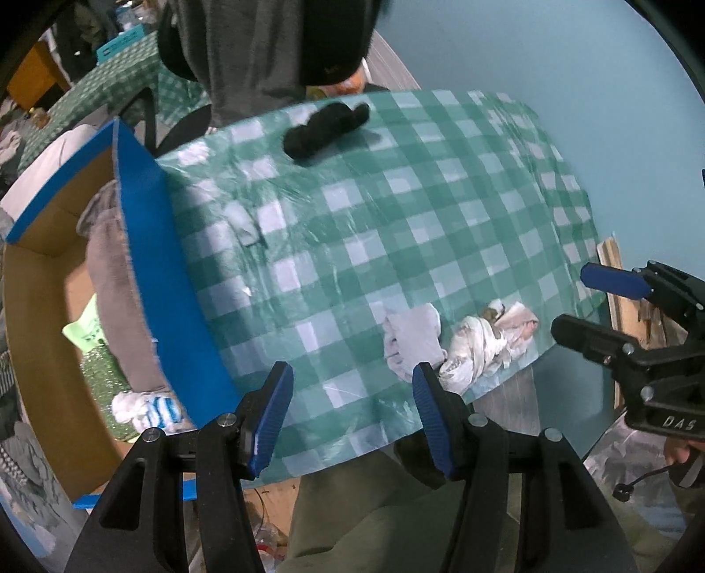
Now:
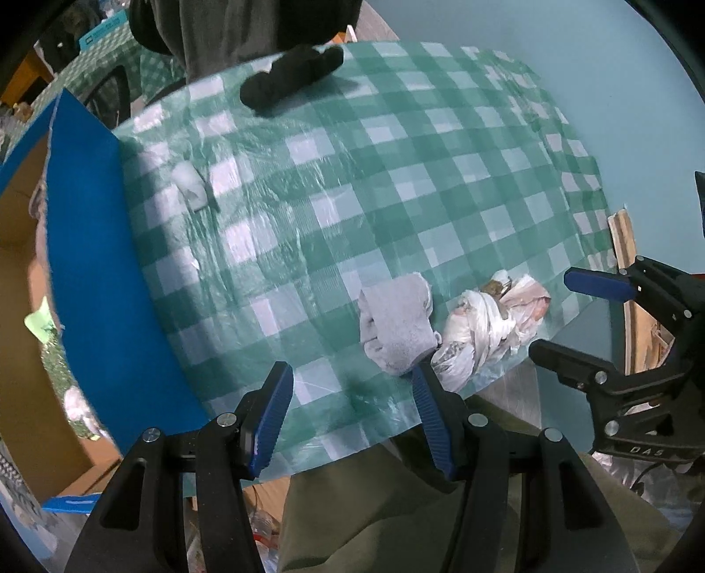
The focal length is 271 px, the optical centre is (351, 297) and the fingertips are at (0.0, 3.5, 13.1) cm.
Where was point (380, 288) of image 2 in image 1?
[400, 314]
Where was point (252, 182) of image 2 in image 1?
[295, 224]
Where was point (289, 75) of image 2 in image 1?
[325, 130]
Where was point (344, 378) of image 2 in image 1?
[370, 386]
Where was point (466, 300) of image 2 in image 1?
[467, 324]
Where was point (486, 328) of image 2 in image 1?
[482, 345]
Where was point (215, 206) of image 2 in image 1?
[264, 243]
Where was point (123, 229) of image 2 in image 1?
[178, 256]
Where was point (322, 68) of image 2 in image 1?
[352, 124]
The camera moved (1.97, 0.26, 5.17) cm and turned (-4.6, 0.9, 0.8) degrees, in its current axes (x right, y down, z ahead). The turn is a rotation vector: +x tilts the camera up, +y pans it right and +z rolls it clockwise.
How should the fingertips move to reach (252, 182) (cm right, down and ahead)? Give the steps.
Same point in image 1: (295, 224)
Lens distortion: too large to triangulate
Depth ≈ 18.9 cm
Right of the camera ≈ -7.8 cm
Down from the camera ≈ -9.0 cm
From the fingertips = (right, down, depth) - fingertips = (-7.8, -9.0, 18.9) - (0.0, 3.5, 13.1) = (-7.8, -12.5, 5.8) cm
Would the fingertips close on that exact spot? no
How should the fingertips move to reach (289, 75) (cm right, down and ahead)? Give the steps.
Same point in image 1: (325, 130)
Lens distortion: too large to triangulate
Depth ≈ 16.6 cm
Right of the camera ≈ -5.2 cm
Down from the camera ≈ -18.7 cm
From the fingertips = (right, down, depth) - fingertips = (-5.2, -18.7, 16.6) - (0.0, 3.5, 13.1) = (-5.2, -22.2, 3.5) cm
Would the fingertips close on that exact spot? no
